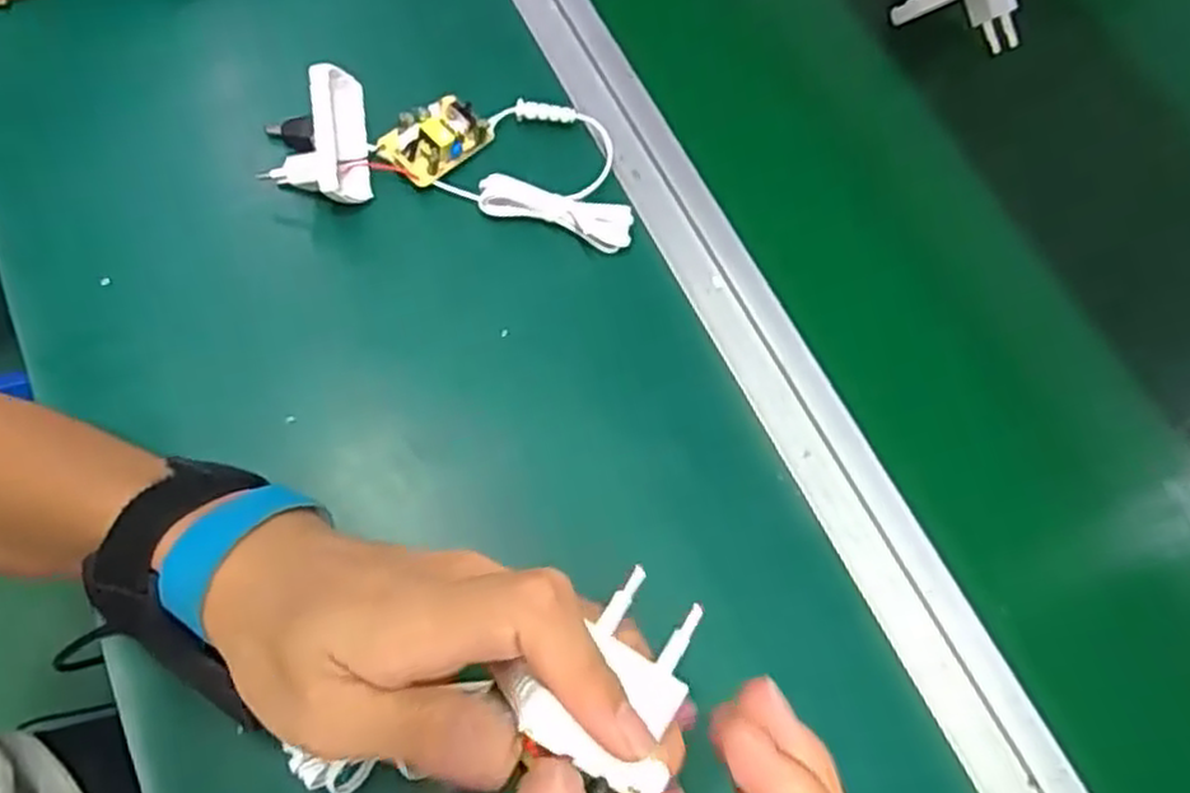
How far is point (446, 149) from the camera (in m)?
0.389
